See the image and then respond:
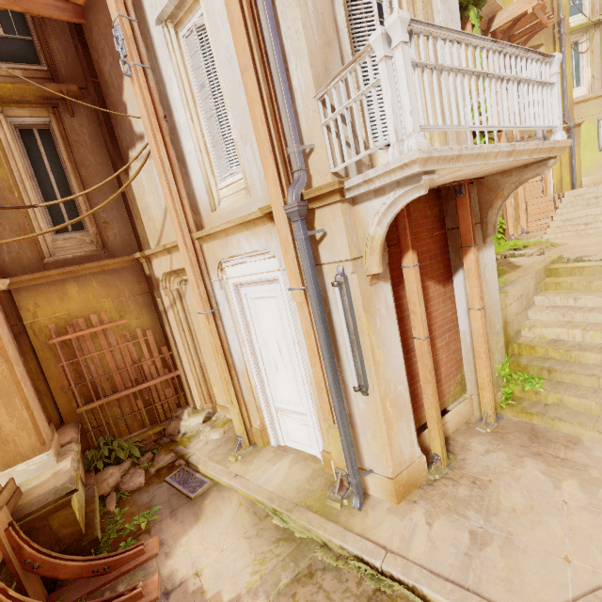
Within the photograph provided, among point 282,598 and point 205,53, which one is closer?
point 282,598

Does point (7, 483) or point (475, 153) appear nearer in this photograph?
point (475, 153)

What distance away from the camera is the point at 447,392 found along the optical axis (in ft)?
18.3

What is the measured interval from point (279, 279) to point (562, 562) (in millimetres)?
4797

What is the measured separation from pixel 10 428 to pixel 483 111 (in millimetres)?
7950

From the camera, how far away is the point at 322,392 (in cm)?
453

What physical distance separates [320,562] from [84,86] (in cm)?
1013

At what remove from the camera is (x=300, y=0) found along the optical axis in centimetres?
343

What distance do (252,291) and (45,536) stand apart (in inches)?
188

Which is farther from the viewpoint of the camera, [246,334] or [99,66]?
[99,66]

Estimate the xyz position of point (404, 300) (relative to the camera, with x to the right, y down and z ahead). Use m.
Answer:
(1.68, -0.01, 4.88)

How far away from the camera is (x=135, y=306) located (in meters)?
7.26

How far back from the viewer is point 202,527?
491 cm

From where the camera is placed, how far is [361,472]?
464 cm

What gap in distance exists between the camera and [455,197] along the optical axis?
193 inches

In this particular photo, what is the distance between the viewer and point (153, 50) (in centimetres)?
534

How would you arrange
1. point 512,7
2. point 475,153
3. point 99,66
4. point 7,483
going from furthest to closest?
1. point 512,7
2. point 99,66
3. point 7,483
4. point 475,153

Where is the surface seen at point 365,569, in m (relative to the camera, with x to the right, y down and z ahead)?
(0.81, 3.36, 3.77)

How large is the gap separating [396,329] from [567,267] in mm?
6052

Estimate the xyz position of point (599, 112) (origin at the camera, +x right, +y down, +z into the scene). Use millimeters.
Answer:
(16418, -10368, 16547)

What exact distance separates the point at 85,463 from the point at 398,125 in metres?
8.53

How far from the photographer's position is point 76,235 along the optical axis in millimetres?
7031

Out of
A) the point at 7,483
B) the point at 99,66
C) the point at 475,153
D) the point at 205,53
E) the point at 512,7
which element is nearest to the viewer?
the point at 475,153
